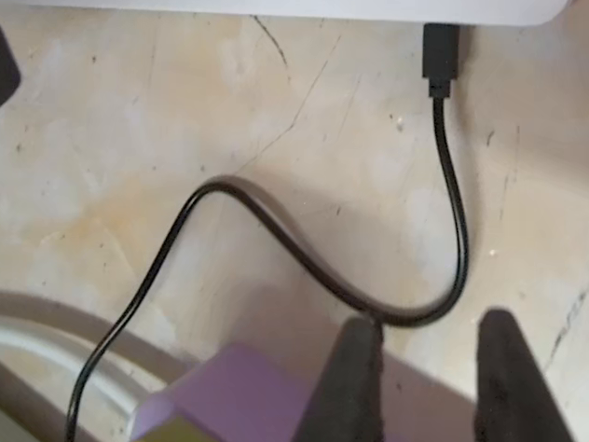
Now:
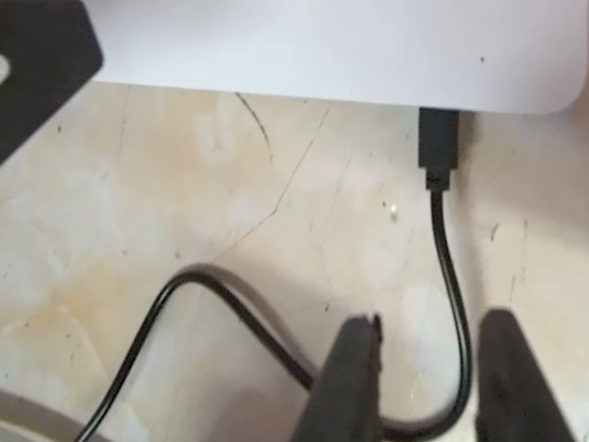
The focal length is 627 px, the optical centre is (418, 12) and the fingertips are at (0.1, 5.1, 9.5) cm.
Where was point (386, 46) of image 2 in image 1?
out of view
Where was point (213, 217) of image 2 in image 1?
[236, 133]
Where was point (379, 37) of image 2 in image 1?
out of view
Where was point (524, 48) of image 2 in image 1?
out of view
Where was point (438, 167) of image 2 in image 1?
[440, 77]
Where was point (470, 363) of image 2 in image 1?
[467, 257]
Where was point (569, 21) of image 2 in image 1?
out of view
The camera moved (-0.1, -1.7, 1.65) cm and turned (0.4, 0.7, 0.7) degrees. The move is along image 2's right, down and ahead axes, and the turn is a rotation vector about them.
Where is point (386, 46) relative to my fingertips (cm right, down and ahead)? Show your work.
Same point in image 1: out of view, so can't triangulate
Estimated depth ~ 14.8 cm
Right of the camera = (x - centre x) * depth / focal length = (386 - 418) * 14.8 / 627 = -0.8 cm
Down from the camera = (y - centre y) * depth / focal length = (46 - 12) * 14.8 / 627 = 0.8 cm
From the fingertips = (right, down, depth) - fingertips = (-0.8, 0.8, 14.8) - (0.1, 5.1, 9.5) = (-0.9, -4.3, 5.3) cm
Between the fingers? no
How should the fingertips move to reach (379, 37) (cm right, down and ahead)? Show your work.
Same point in image 1: out of view, so can't triangulate
Estimated depth ~ 14.9 cm
Right of the camera = (x - centre x) * depth / focal length = (379 - 418) * 14.9 / 627 = -0.9 cm
Down from the camera = (y - centre y) * depth / focal length = (37 - 12) * 14.9 / 627 = 0.6 cm
From the fingertips = (right, down, depth) - fingertips = (-0.9, 0.6, 14.9) - (0.1, 5.1, 9.5) = (-1.0, -4.5, 5.4) cm
Between the fingers? no
